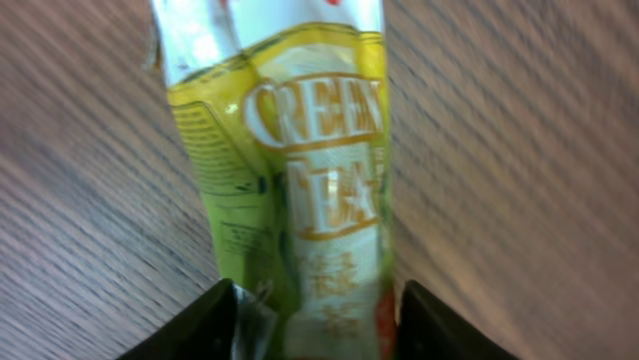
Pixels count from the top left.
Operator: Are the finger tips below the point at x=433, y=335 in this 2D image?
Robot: no
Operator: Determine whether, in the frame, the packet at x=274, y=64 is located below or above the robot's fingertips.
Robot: above
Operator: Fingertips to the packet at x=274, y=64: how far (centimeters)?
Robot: 6.5 centimeters
